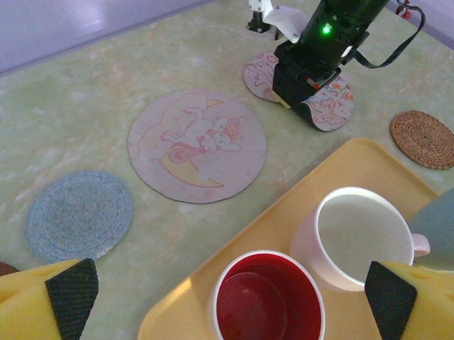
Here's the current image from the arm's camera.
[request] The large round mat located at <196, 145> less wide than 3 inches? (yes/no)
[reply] no
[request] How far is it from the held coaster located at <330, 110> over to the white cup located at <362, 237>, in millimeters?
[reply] 226 millimeters
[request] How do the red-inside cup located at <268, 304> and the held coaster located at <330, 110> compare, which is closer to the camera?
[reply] the red-inside cup
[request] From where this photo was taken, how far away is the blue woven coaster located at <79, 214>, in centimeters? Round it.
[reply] 29 centimeters
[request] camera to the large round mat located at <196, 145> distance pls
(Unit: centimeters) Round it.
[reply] 36 centimeters
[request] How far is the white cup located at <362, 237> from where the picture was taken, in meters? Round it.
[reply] 0.26 meters
